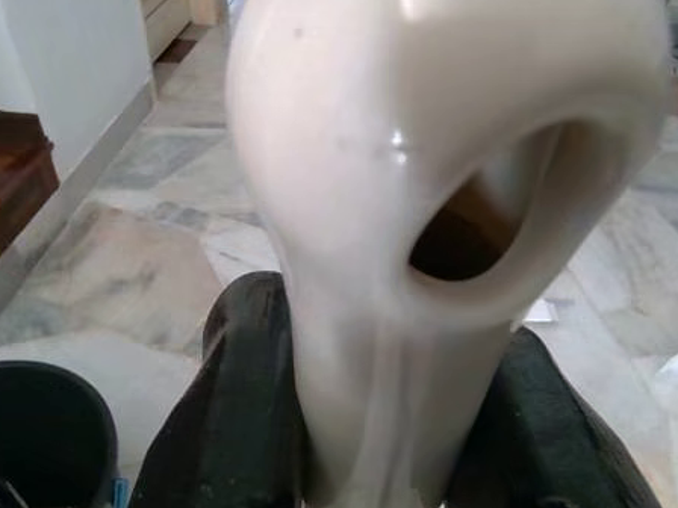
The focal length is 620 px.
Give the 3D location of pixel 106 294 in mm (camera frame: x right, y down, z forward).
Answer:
(-437, 75, 1144)

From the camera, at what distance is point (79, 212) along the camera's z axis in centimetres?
134.4

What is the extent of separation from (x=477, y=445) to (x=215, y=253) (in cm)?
121.0

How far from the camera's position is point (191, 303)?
1.135m

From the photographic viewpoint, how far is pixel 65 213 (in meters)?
1.306

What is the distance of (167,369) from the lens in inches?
39.68

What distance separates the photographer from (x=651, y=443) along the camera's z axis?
94.8 centimetres

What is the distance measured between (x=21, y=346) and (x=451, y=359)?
1131mm

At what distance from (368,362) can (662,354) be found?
1183 millimetres

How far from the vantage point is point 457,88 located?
0.057 m

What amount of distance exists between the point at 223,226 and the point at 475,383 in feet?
4.242

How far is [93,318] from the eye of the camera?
1.092 meters

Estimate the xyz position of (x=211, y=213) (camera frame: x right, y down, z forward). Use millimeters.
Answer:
(-284, -89, 1360)

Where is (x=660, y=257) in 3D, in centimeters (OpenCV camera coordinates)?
(67.1, 0.8, 130.4)

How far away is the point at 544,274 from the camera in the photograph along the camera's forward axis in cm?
6.2

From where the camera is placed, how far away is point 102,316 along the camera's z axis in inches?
43.18
